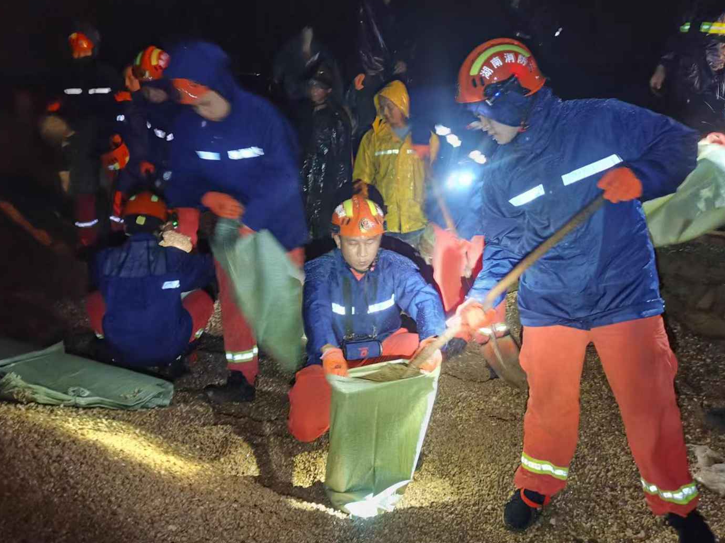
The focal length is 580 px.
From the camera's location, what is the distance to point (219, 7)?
903cm

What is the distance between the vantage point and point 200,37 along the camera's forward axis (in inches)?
355

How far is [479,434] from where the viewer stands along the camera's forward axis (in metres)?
3.65

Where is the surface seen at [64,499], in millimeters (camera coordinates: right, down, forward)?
(-1297, 989, 2629)

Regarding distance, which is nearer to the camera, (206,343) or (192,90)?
(192,90)

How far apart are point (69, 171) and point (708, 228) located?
610 cm

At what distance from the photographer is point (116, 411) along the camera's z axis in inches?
149

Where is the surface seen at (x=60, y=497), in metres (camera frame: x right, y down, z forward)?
(-1.32, 0.98, 2.63)

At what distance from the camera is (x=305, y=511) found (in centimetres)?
289

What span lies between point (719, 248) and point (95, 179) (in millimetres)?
6084

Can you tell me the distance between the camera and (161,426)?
3742 mm

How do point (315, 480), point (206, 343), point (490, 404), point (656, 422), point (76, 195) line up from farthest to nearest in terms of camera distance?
point (76, 195) → point (206, 343) → point (490, 404) → point (315, 480) → point (656, 422)

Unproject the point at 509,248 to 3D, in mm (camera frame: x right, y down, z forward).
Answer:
(719, -116, 2836)

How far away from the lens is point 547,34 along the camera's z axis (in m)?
5.19

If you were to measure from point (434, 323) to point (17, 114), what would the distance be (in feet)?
24.4

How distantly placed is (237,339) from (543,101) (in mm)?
2574

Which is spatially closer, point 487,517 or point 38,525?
point 38,525

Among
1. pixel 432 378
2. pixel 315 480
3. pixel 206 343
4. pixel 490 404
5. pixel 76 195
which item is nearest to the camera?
pixel 432 378

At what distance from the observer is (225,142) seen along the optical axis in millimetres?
3897

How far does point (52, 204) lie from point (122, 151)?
2.12 metres

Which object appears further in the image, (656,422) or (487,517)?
(487,517)

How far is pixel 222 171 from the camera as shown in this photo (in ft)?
13.1

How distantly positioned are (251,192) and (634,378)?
8.58 feet
